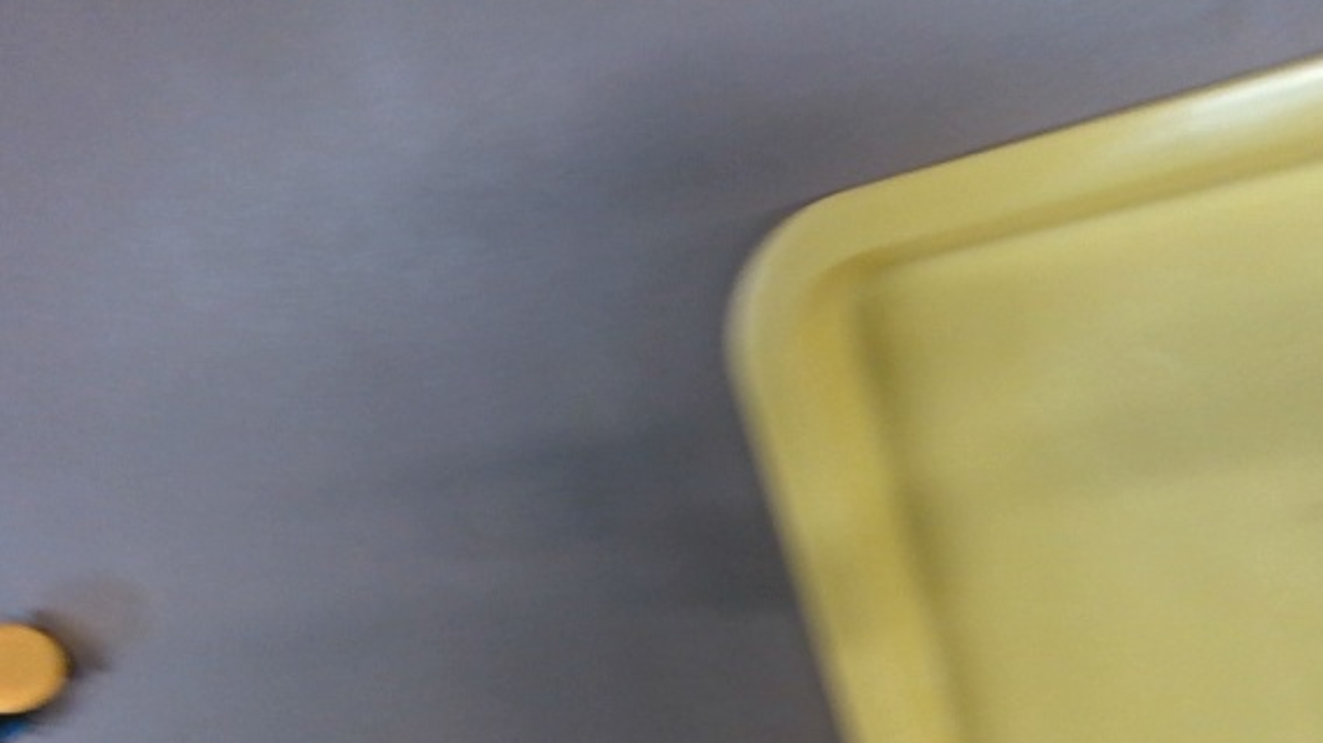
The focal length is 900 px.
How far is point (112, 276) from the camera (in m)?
0.297
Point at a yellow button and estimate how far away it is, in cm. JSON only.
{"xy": [33, 662], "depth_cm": 37.8}
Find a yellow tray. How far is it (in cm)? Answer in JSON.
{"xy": [1114, 397], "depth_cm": 23.4}
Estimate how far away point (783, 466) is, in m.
0.240
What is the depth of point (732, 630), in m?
0.297
